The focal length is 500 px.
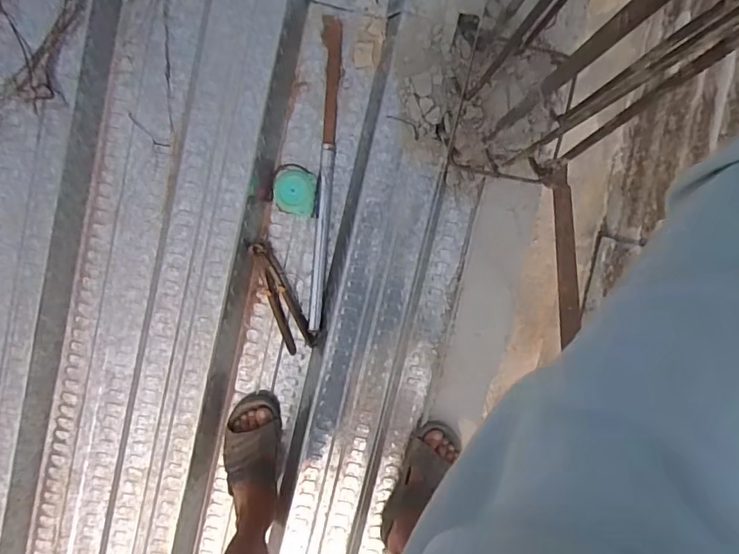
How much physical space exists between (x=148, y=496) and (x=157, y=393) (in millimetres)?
209

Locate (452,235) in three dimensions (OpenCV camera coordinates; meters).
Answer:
(0.162, -0.081, 0.985)

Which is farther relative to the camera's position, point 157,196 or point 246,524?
point 157,196

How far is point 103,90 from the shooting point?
0.947 meters

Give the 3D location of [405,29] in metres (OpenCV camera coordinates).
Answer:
(0.064, -0.432, 0.875)

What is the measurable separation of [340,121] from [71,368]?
0.725 meters

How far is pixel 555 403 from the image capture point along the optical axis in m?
0.150

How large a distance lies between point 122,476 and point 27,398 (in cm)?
23.7

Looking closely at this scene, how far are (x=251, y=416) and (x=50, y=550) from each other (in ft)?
1.733

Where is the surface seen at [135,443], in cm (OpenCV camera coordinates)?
(-45.1, 32.0, 97.8)

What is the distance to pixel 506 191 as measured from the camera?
3.143ft

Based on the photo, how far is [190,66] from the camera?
957mm

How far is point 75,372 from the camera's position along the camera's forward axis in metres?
1.018

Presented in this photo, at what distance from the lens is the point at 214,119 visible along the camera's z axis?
0.909m

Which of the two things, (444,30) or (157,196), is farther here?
(157,196)

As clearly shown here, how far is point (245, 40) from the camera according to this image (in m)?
0.906

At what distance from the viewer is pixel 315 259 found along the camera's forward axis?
0.973 meters

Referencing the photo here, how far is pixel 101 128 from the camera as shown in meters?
0.958

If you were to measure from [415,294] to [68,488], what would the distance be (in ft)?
2.724

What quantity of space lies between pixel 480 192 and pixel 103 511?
1012 millimetres
